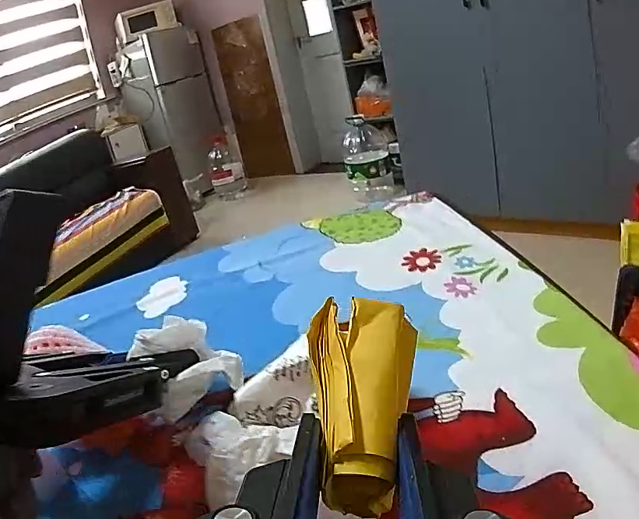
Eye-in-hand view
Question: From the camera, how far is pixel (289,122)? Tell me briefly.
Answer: Close to 10.8 ft.

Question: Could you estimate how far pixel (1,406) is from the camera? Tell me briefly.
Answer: About 0.5 ft from the camera.

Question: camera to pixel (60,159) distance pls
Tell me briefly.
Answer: Somewhere near 8.1 ft.

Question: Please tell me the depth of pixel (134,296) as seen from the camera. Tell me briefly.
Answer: Roughly 1.7 ft.

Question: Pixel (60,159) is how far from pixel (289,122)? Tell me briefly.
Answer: About 5.1 ft.

